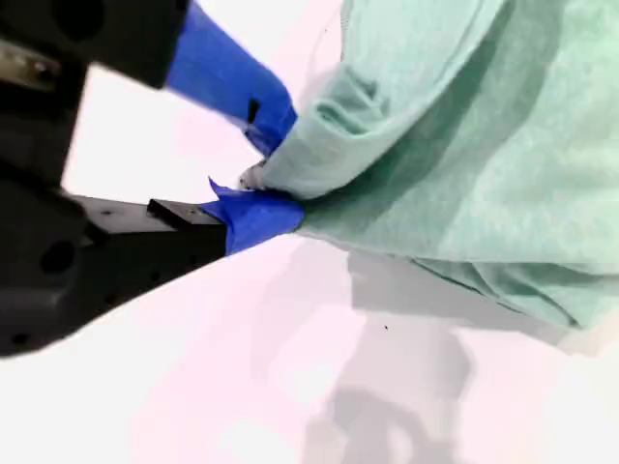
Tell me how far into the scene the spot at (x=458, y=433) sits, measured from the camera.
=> 133 mm
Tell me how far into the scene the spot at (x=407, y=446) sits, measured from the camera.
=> 143 mm
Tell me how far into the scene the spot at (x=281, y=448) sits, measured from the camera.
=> 178 mm
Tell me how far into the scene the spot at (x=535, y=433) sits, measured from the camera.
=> 120 mm
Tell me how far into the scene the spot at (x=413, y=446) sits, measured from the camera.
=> 141 mm
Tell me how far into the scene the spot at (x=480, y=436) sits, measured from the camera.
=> 129 mm
